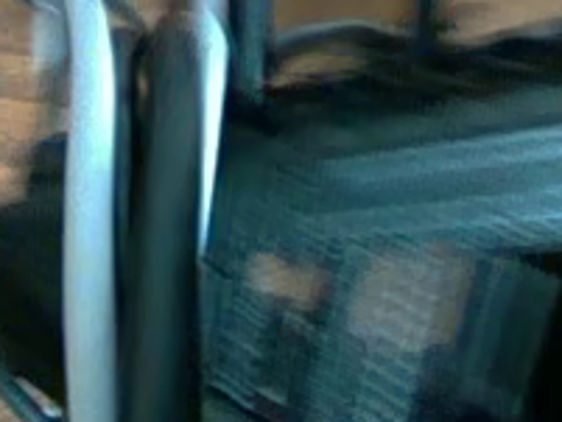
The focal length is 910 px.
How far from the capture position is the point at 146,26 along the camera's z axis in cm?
30.5

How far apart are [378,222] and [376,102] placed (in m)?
0.02

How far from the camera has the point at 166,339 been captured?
0.07 meters

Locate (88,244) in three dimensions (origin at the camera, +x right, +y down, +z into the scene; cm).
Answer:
(-1.7, 0.3, 7.6)

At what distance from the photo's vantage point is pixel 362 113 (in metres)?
0.09

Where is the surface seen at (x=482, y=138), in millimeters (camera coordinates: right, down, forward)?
(16, -6, 77)

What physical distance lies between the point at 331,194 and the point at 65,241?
0.02 metres

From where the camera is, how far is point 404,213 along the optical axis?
7.9 centimetres

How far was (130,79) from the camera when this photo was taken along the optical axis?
0.279 feet

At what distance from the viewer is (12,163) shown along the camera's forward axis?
0.850 feet

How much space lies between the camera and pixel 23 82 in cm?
26.3

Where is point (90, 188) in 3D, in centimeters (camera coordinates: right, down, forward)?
(-1.7, -0.2, 7.8)

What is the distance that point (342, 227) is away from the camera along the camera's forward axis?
8.1 cm

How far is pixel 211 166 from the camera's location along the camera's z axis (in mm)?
82
